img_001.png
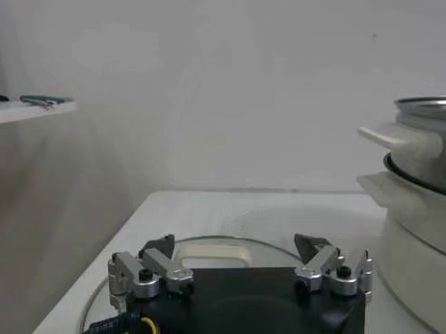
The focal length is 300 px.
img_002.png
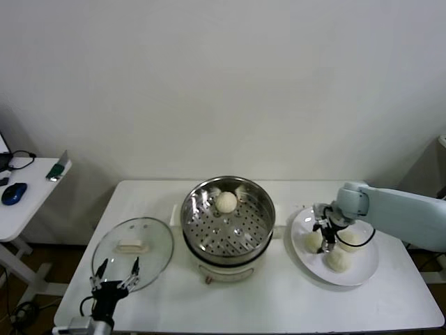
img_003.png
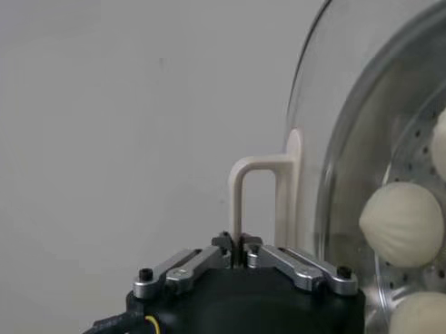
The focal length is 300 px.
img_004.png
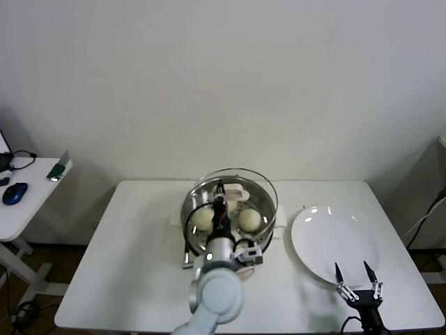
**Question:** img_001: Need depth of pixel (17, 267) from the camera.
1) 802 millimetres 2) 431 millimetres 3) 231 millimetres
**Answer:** 1

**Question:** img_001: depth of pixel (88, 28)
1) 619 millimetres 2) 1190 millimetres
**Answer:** 1

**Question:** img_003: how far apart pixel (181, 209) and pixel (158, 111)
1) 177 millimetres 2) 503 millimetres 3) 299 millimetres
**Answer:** 1

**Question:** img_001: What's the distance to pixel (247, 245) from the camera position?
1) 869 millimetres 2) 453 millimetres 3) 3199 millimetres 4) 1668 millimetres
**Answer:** 2

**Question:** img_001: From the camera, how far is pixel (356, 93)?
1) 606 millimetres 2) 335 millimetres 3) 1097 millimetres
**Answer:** 1

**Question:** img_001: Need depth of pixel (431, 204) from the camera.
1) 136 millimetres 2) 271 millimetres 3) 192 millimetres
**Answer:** 2

